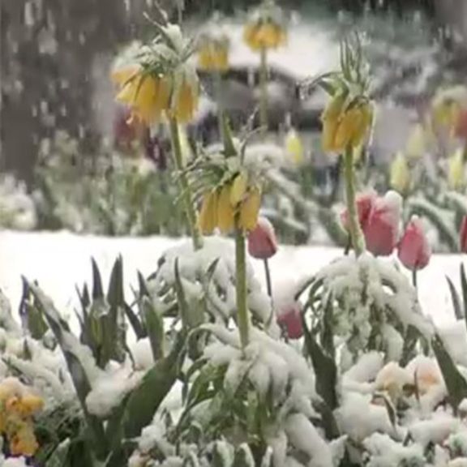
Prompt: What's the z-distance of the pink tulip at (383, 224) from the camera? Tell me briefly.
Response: It's roughly 9.2 feet from the lens.

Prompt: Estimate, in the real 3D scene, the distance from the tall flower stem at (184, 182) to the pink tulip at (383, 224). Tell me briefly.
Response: approx 0.8 feet

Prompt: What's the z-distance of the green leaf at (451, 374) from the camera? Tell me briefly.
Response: It's about 8.7 feet away.

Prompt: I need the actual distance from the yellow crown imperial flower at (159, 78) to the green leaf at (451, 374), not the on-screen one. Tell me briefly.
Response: Estimated: 1.4 feet.

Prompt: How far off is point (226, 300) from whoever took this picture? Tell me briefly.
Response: 9.1 feet.

